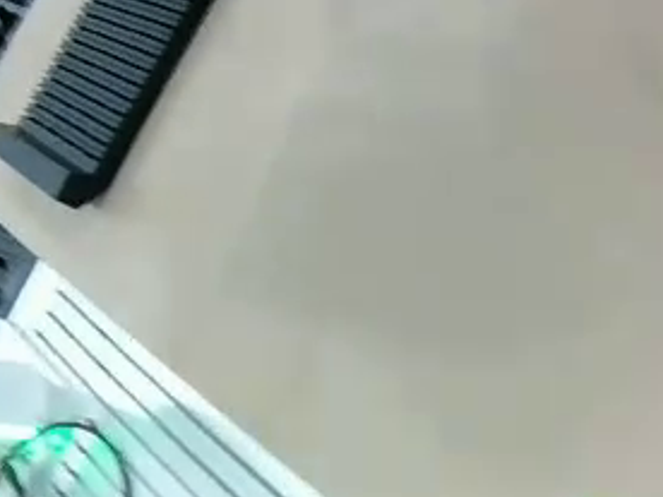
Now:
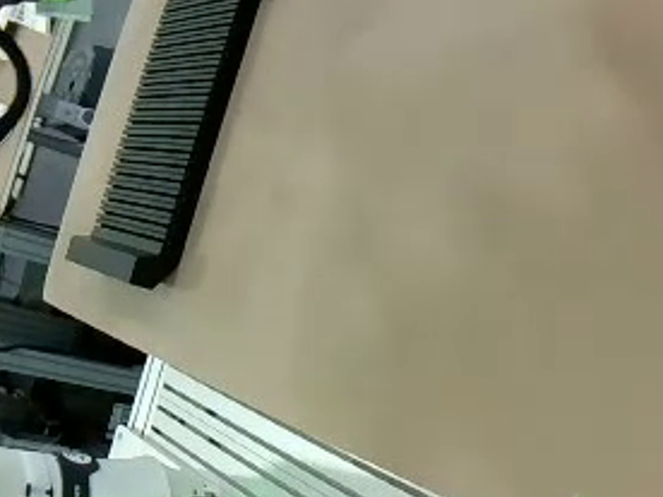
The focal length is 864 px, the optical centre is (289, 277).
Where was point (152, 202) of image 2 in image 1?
[93, 113]
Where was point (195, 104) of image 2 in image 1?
[163, 19]
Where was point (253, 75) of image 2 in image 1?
[235, 6]
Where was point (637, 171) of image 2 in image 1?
[648, 266]
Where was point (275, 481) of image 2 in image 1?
[161, 425]
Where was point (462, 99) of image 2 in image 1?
[472, 118]
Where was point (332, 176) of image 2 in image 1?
[305, 150]
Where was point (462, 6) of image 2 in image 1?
[494, 14]
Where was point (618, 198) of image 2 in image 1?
[621, 287]
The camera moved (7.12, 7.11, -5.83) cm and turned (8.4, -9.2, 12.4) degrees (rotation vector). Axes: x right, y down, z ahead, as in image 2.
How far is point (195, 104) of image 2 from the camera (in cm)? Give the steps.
Same point in image 1: (163, 19)
Lens distortion: too large to triangulate
Depth by eye: about 88.3 cm
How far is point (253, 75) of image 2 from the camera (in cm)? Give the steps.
Same point in image 1: (235, 6)
Lens distortion: too large to triangulate
Depth by eye: about 85.2 cm
